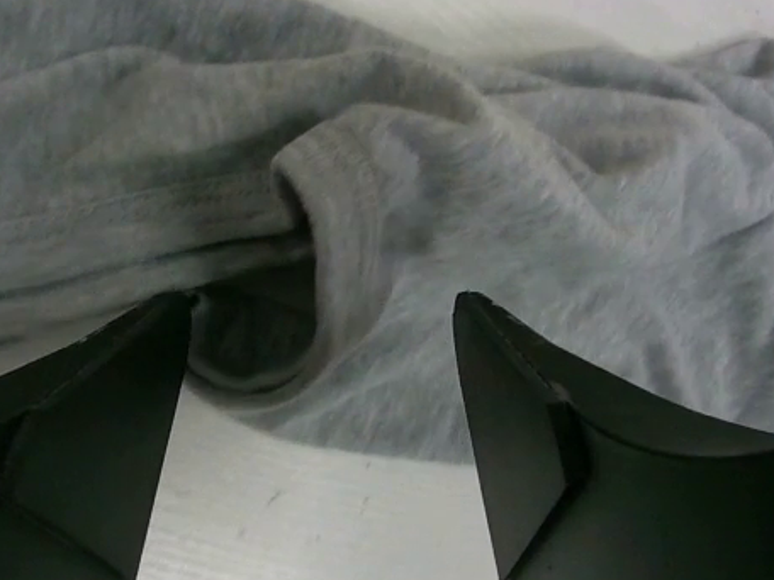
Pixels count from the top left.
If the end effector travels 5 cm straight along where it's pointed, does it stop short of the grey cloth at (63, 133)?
No
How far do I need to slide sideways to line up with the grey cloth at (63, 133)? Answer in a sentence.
Lining my fingers up with the grey cloth at (63, 133) takes a sideways move of 5.5 cm left.
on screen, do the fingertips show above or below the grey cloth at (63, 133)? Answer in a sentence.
The fingertips appear below the grey cloth at (63, 133) in the photo.
